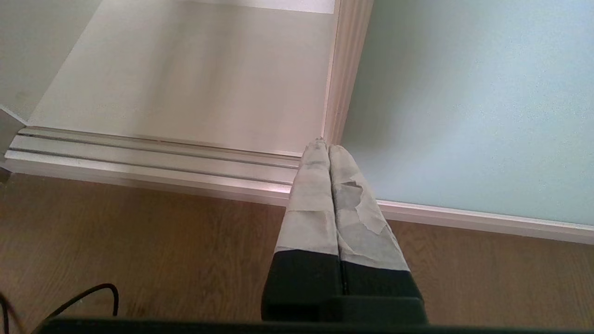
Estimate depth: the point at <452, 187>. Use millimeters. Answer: 536mm
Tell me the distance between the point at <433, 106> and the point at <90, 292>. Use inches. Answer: 29.5in
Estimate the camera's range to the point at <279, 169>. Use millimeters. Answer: 686mm
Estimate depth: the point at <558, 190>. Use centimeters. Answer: 50.7cm
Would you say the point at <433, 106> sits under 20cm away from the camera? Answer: No
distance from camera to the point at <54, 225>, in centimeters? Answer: 69.8cm
